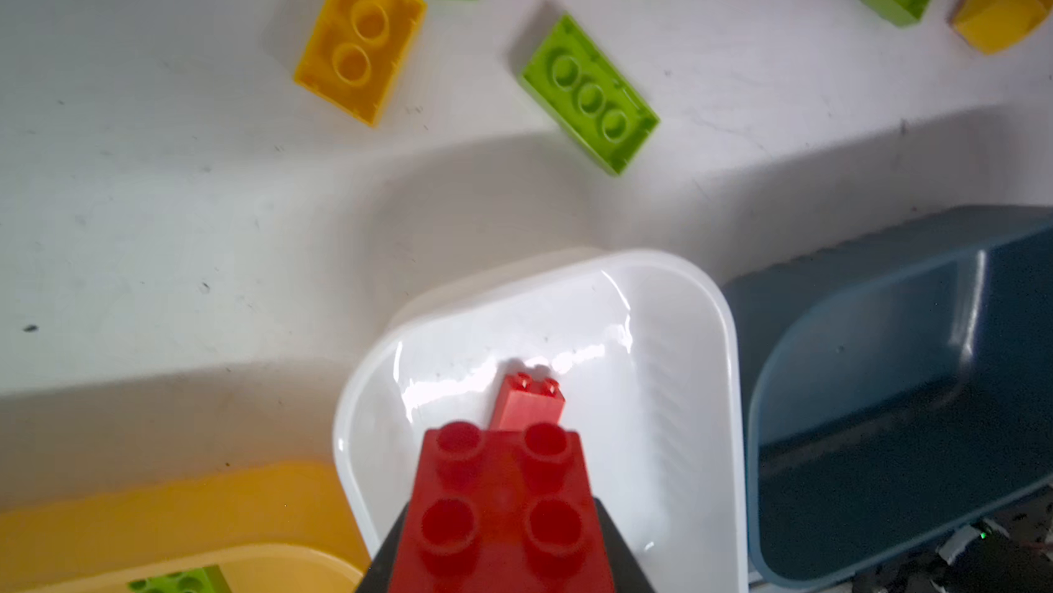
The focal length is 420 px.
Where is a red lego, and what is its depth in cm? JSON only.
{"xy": [501, 590], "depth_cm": 5.9}
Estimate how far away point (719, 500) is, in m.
0.212
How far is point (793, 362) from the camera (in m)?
0.265
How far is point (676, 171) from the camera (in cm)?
21.9
